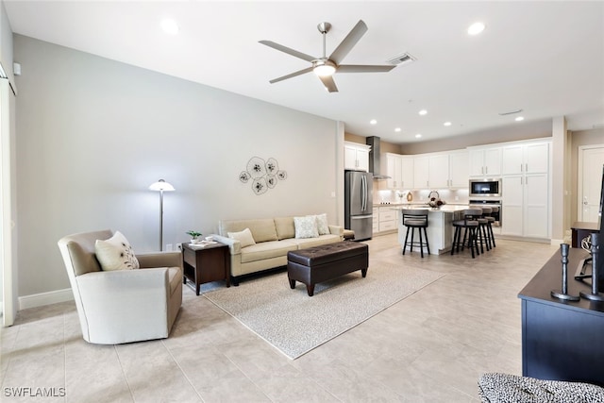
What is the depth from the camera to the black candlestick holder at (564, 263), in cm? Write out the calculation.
Edges: (560, 244), (572, 301)
Actual span parallel to the image plane ~ 29.5 cm
Span in the image = sqrt((572 - 560)**2 + (301 - 244)**2) = 58 px
Focal length ~ 270 px
Distance = focal length * actual span / span in the image = 270 * 29.5 / 58 = 137.3 cm
